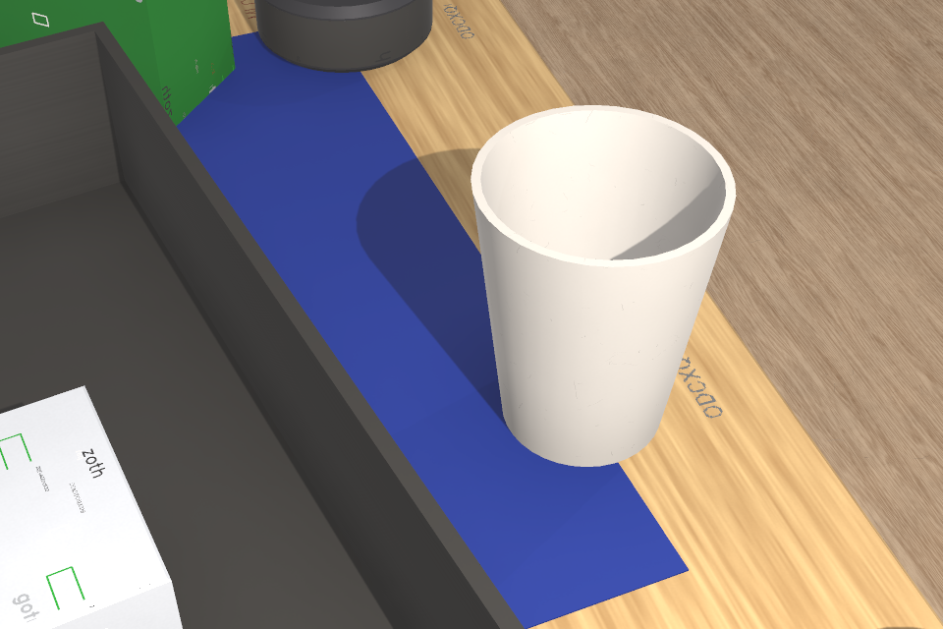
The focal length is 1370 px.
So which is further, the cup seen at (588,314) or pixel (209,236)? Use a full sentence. Comparing how far the cup seen at (588,314) and pixel (209,236) are from the camera, the farther is pixel (209,236).
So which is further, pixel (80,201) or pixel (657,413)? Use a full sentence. Comparing how far pixel (80,201) and pixel (657,413) are from the camera, the farther is pixel (80,201).
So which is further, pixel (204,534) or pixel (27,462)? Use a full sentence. Comparing how far pixel (204,534) and pixel (27,462) are from the camera, the farther is pixel (204,534).
